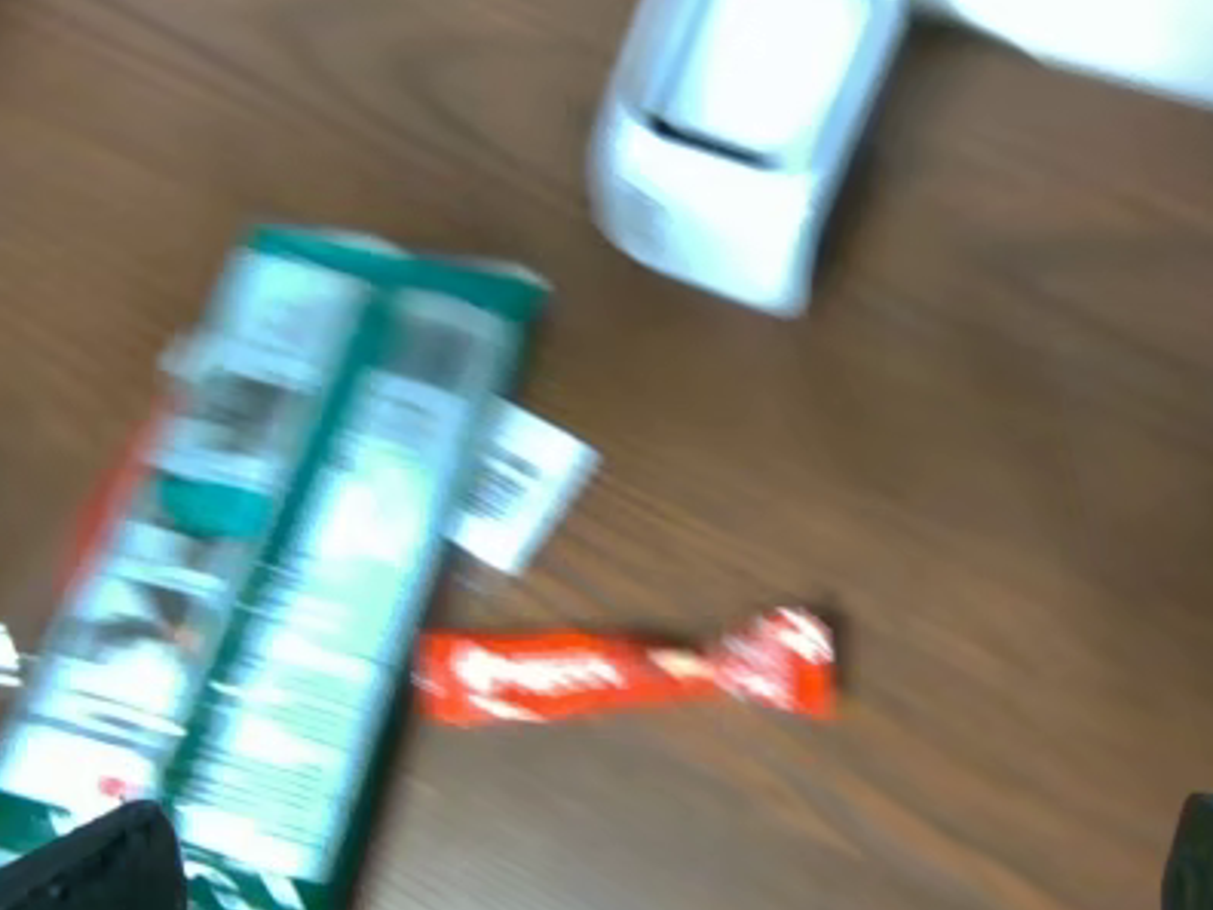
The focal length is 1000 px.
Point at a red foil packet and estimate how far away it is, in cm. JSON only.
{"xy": [519, 678], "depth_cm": 38.2}
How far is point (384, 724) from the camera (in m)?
0.38
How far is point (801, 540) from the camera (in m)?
0.39
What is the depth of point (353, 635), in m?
0.38
